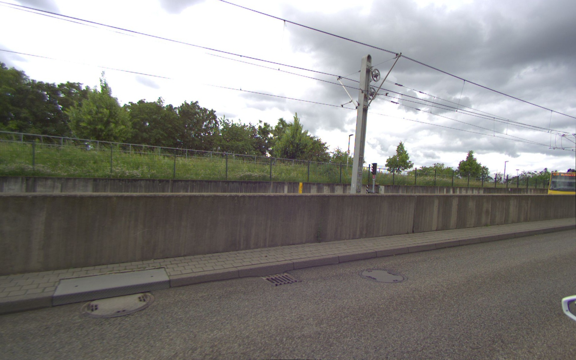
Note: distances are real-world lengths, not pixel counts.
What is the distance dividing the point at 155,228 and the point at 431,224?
743 centimetres

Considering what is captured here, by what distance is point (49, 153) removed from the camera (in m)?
12.6

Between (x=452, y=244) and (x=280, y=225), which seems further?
(x=452, y=244)

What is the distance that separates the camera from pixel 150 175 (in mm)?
13387

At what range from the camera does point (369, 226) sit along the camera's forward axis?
739cm

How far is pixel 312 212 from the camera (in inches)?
254

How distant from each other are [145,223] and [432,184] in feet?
75.6

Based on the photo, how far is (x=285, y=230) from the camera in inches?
241

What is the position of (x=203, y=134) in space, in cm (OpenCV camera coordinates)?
(-1234, -653, 4192)

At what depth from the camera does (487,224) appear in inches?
381

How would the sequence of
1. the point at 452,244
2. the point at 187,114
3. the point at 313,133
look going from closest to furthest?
the point at 452,244
the point at 187,114
the point at 313,133

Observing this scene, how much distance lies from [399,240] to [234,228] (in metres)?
3.84

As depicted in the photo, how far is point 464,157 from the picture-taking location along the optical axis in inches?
1657

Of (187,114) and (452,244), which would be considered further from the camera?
(187,114)

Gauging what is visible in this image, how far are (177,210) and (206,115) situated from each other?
4406 centimetres

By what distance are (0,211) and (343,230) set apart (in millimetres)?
5937

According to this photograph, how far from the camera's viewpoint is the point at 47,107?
111ft

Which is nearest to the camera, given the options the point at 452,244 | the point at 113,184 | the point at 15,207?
the point at 15,207

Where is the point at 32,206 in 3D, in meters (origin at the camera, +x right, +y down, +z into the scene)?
(-3.53, 0.32, 4.05)

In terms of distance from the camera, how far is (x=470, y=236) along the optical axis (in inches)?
314

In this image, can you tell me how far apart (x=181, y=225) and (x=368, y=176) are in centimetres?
1665

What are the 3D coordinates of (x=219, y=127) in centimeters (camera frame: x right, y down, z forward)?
(-1062, -785, 4434)

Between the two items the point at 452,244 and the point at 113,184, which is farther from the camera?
the point at 113,184
